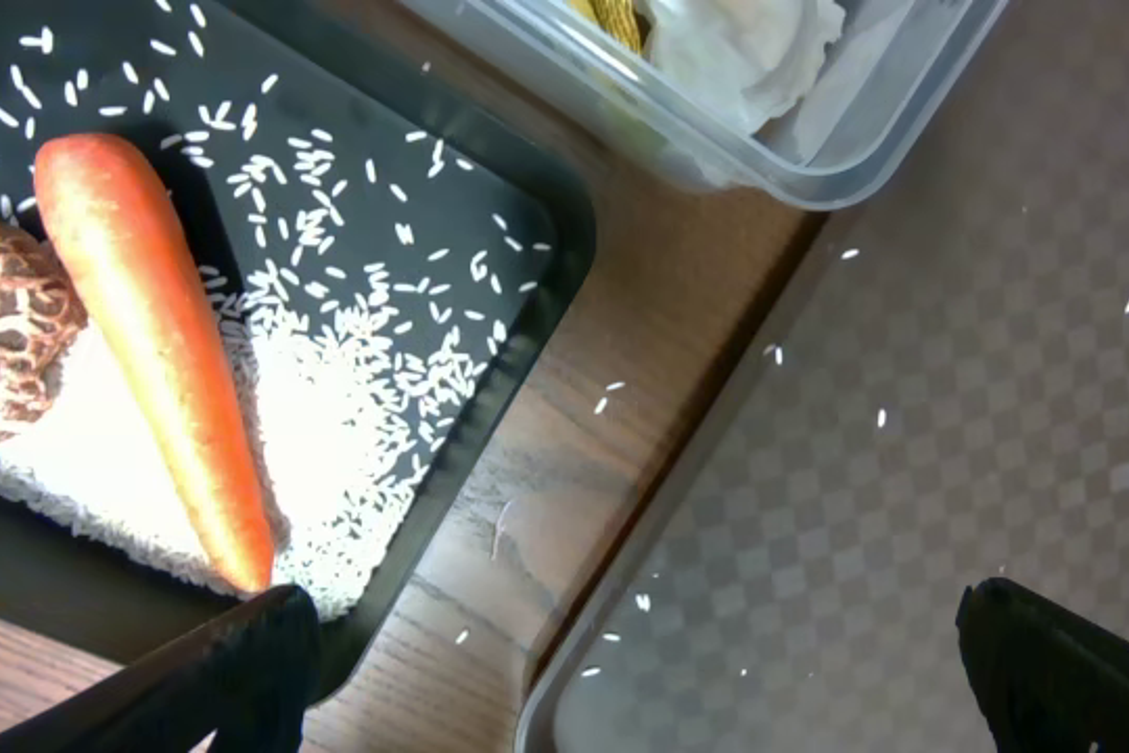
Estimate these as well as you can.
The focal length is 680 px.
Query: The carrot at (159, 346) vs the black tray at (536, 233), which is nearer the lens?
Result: Should be the carrot.
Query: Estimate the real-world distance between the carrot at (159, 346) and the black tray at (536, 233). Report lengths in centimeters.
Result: Looks like 11.5 cm.
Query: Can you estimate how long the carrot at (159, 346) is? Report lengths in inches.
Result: 5.2 in end to end.
